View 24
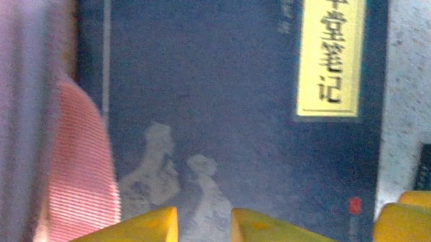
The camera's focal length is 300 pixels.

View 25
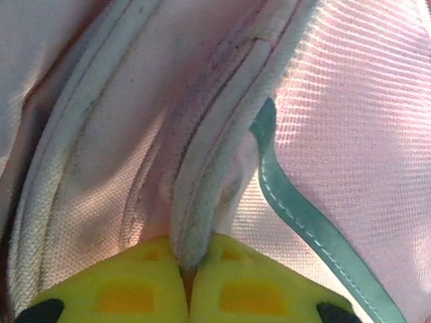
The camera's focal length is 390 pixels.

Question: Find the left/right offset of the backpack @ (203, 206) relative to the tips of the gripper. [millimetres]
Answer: Close to 3 millimetres right.

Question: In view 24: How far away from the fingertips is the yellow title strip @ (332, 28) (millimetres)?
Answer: About 96 millimetres.

